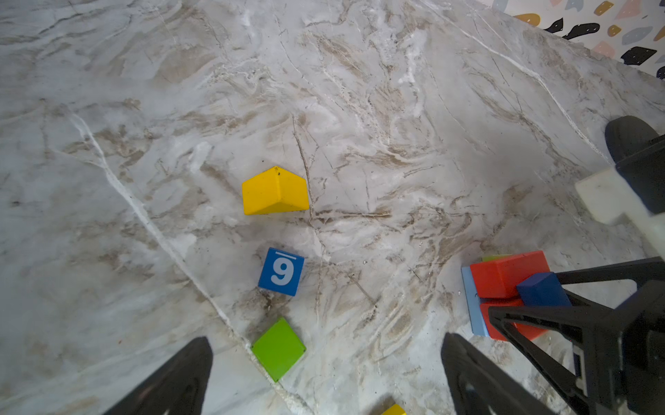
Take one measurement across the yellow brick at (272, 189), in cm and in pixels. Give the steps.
Physical size ≈ 5.7 cm
Edges: (242, 192), (306, 186)
Size in the image = sqrt((306 - 242)^2 + (192 - 186)^2) = 64 px
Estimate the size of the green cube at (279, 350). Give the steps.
Physical size ≈ 3.0 cm
Edges: (263, 334), (293, 364)
Size in the image = sqrt((293 - 263)^2 + (364 - 334)^2) = 42 px
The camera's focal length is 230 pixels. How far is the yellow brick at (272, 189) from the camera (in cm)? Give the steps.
Distance = focal length * physical size / size in the image = 230 * 5.7 / 64 = 20.5 cm
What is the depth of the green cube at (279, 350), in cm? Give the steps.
Distance = focal length * physical size / size in the image = 230 * 3.0 / 42 = 16.4 cm
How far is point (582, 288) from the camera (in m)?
0.277
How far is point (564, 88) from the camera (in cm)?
37.9
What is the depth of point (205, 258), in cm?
18.8
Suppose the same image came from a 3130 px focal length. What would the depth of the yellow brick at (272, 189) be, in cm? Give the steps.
Distance = focal length * physical size / size in the image = 3130 * 5.7 / 64 = 278.8 cm
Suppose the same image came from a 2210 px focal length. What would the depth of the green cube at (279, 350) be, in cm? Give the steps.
Distance = focal length * physical size / size in the image = 2210 * 3.0 / 42 = 157.9 cm
